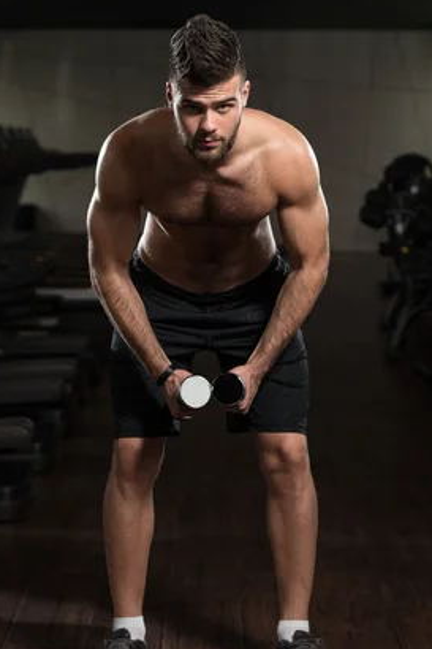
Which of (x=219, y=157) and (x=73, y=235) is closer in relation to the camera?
(x=219, y=157)

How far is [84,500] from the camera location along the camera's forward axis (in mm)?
3965

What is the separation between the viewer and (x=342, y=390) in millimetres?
5902

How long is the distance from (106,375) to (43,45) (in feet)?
28.2

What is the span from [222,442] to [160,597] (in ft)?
5.54

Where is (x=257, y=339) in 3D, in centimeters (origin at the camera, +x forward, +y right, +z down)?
(264, 8, 3)

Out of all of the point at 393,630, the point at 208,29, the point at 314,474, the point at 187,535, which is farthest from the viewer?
the point at 314,474

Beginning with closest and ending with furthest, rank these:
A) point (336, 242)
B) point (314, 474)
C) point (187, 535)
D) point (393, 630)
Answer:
point (393, 630), point (187, 535), point (314, 474), point (336, 242)

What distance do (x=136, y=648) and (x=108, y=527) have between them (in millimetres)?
229

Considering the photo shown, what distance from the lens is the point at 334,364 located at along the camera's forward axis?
6.56 meters

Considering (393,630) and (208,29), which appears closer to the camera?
(208,29)

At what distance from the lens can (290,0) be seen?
37.6 feet

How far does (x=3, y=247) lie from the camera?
8614 millimetres

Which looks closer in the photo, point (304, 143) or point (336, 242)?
point (304, 143)

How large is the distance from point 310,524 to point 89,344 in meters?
3.99

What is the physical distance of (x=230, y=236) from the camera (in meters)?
2.57

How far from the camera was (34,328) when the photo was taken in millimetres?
6425

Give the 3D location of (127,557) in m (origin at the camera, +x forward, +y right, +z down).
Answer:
(2.65, -0.16, 0.43)

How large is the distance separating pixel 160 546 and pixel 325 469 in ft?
3.24

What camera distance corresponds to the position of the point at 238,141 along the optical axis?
2423mm

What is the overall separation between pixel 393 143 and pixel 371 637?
11.4m

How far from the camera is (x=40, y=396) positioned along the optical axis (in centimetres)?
449

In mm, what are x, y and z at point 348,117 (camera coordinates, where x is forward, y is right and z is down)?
(13988, 1319, -2048)
